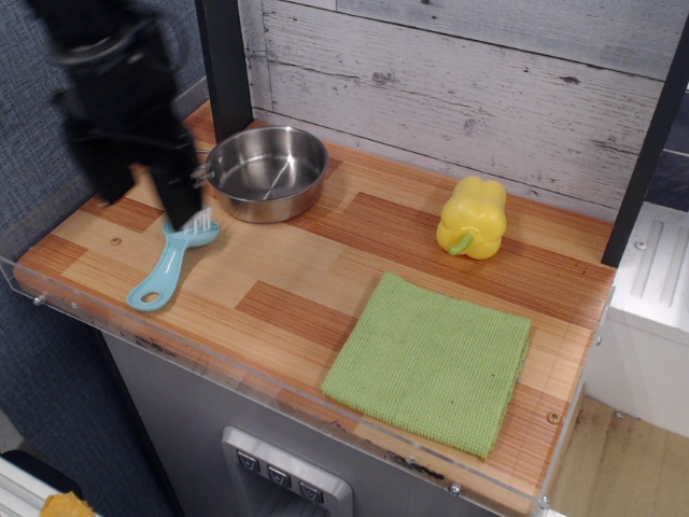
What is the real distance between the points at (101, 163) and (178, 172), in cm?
6.9
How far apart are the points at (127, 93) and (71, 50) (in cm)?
3.3
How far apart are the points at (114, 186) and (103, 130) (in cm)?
6.4
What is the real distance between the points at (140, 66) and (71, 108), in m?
0.054
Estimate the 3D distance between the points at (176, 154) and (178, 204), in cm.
3.0
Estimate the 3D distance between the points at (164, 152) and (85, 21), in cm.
7.3
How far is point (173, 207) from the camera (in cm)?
36.2
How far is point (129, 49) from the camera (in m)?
0.328
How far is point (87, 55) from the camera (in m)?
0.309
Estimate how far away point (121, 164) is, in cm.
40.3
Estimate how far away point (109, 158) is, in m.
0.393
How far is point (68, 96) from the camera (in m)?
0.371
